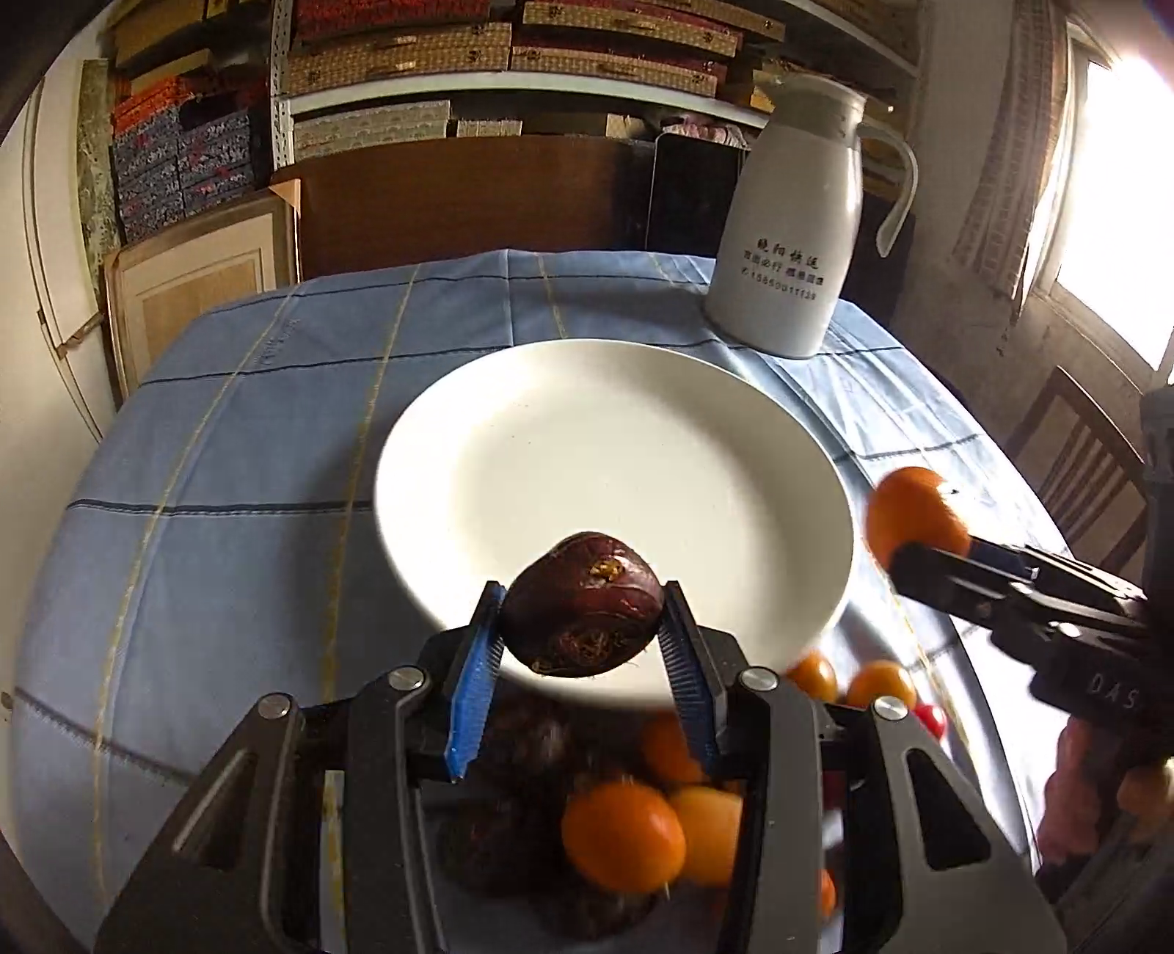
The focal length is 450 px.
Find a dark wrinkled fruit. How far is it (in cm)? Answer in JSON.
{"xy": [580, 610], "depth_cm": 9.6}
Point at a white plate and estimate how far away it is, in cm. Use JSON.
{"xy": [536, 445], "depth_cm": 27.6}
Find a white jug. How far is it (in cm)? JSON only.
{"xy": [792, 220], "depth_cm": 33.2}
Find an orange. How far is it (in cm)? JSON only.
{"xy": [621, 833], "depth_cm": 9.9}
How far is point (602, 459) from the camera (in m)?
0.274
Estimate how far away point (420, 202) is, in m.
0.885
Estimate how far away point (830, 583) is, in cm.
19.2
